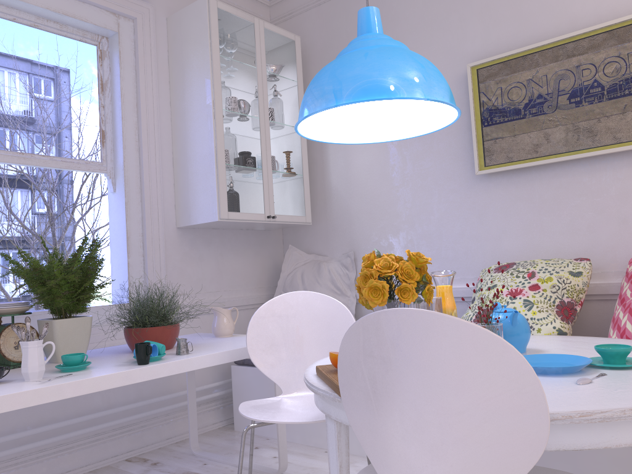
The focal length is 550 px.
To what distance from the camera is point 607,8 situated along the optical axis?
268 centimetres

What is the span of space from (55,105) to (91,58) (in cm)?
39

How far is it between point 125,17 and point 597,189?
2773mm

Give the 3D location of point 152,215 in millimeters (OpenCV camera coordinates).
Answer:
(-957, -128, 3195)

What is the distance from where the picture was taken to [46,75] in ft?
9.64

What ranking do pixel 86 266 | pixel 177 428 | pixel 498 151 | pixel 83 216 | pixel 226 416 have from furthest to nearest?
pixel 83 216
pixel 226 416
pixel 177 428
pixel 498 151
pixel 86 266

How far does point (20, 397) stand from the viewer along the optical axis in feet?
5.30

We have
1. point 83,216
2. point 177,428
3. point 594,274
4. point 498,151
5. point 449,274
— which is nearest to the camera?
point 449,274

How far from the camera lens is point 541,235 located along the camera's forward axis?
2873 millimetres

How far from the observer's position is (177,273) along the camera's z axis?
3299 mm

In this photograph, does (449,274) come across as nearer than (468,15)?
Yes

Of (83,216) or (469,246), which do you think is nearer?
(469,246)

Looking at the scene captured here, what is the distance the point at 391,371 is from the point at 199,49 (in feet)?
8.82

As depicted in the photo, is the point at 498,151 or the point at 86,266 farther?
the point at 498,151

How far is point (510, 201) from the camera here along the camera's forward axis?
2.98m

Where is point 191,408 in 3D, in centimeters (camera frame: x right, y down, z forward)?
(-66, 91, 290)

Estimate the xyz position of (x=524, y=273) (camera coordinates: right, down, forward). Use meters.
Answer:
(1.00, 0.18, 2.63)

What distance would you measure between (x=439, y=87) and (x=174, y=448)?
2.38 meters

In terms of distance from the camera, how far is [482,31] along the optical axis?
3.09 metres

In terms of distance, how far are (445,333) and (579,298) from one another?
6.05 ft

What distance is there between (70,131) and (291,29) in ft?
5.91

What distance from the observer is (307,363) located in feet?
7.17

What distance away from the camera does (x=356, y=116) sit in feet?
7.02
